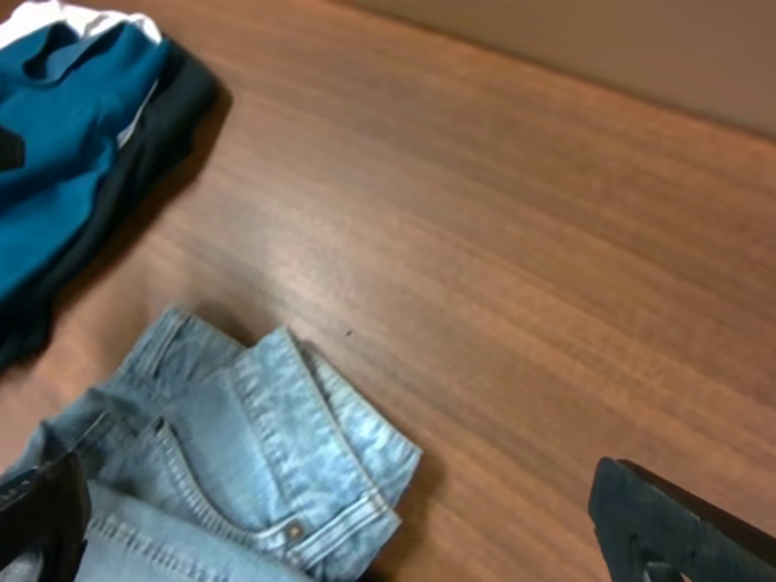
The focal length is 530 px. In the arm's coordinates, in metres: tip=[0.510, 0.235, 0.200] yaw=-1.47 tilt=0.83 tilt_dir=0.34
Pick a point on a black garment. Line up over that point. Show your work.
Black garment: at (8, 337)
Spot straight below the gripper: (448, 491)
Offset right in the image ≈ -0.319 m
Offset up in the image ≈ 0.107 m
Image right, in the arm's axes = (cos(yaw), sin(yaw)) = (cos(-1.47), sin(-1.47)) = (0.101, -0.995)
Image up, in the arm's axes = (-sin(yaw), cos(yaw)) = (0.995, 0.101)
Move = offset right * image right + offset up * image up = -0.319 * (0.101, -0.995) + 0.107 * (0.995, 0.101) = (0.074, 0.328) m
Goal = tip + move = (0.510, 0.235) + (0.074, 0.328) = (0.584, 0.563) m
Distance to move = sqrt(0.074^2 + 0.328^2) = 0.336 m
Already lined up (within 0.02 m)? 0.336 >= 0.02, so no
